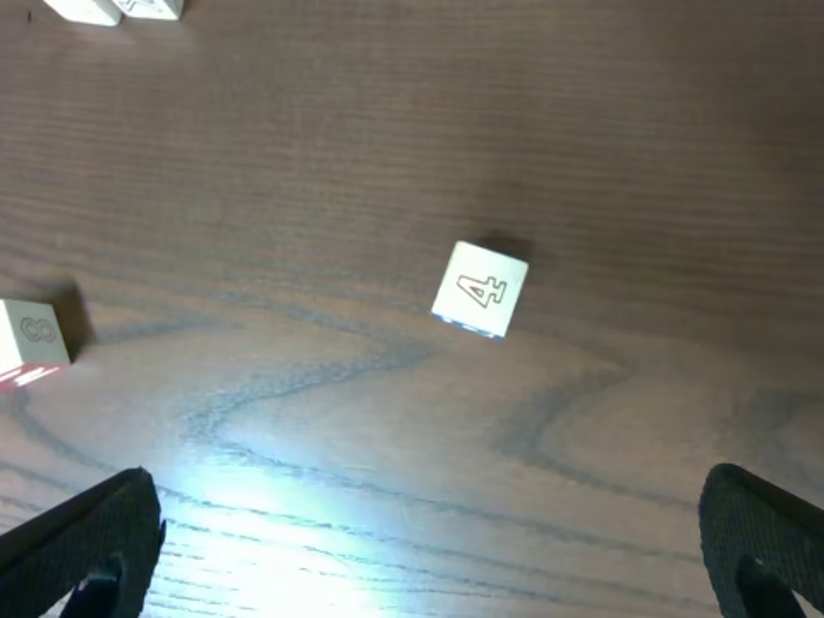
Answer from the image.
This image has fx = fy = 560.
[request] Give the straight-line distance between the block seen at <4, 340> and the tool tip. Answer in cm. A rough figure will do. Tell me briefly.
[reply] Close to 22 cm.
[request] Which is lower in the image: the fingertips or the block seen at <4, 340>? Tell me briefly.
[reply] In the image, the fingertips appear lower than the block seen at <4, 340>.
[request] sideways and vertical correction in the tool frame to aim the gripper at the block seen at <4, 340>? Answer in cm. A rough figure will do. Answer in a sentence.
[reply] Go 17 cm left and 4 cm down.
